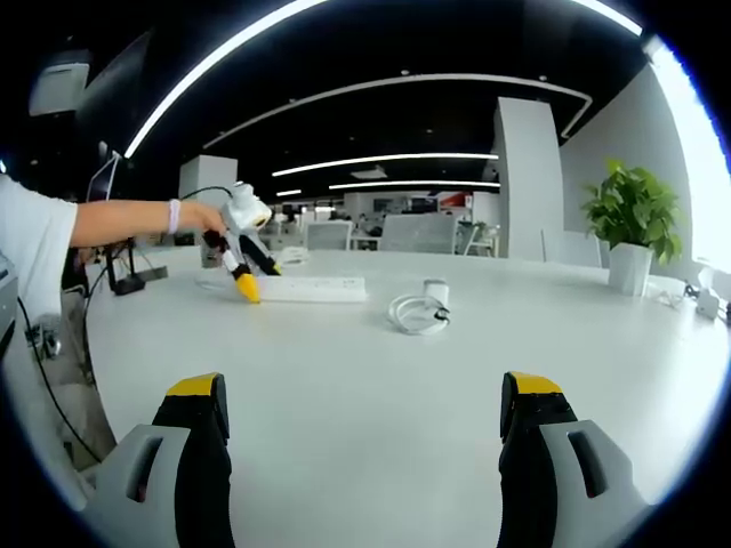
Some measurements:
Operator: How far off is pixel (493,119) from whoever took this picture in cm? Roughly is fine. Return JSON.
Robot: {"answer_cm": 256}
Operator: Range to pixel (503,206) in cm? Roughly is fine. Return JSON.
Robot: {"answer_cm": 274}
Operator: Who is nearer to the camera, pixel (508,163) or pixel (347,337)? Return JSON.
Robot: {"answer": "pixel (347,337)"}
Operator: In this image, is pixel (552,225) over 100 centimetres away from the camera? Return JSON.
Robot: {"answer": true}
Operator: Camera-to-pixel (433,204) range in cm? Roughly is fine. Return JSON.
Robot: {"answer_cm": 449}
Operator: need distance pixel (433,204) to pixel (347,337)
Answer in cm. Roughly is fine. Return JSON.
Robot: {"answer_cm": 467}
